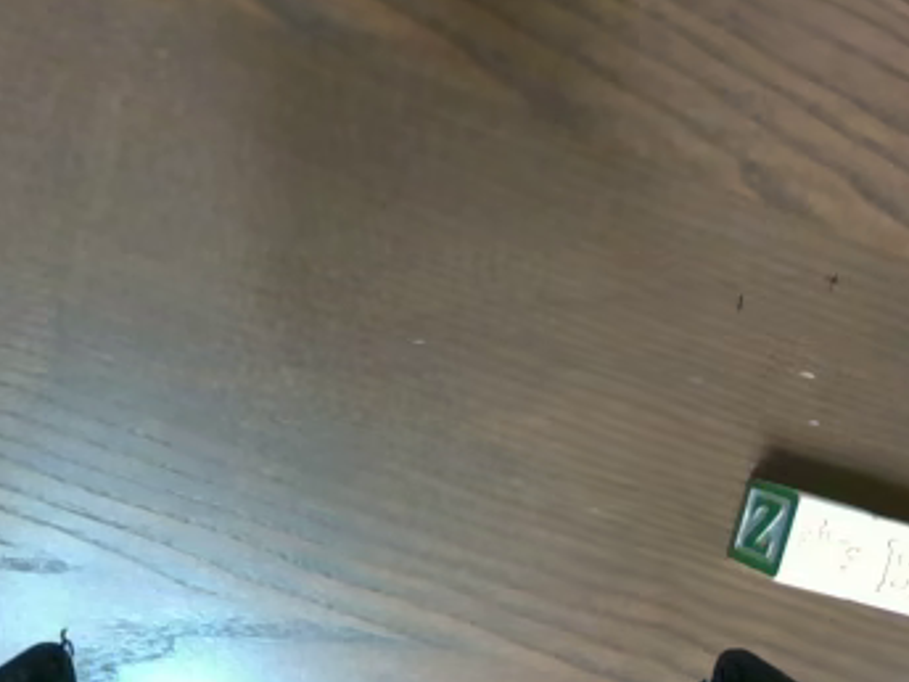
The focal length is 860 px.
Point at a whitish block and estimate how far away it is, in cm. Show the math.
Pixel: (828, 548)
Opposite edges: (859, 601), (884, 518)
Size in the image = √((884 − 859)² + (601 − 518)²) = 87 px
True size ≈ 2.9 cm
Distance = focal length × true size ÷ size in the image = 860 × 2.9 ÷ 87 = 28.7 cm
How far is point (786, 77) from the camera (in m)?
0.299
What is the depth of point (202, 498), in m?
0.273
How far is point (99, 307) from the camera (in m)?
0.263
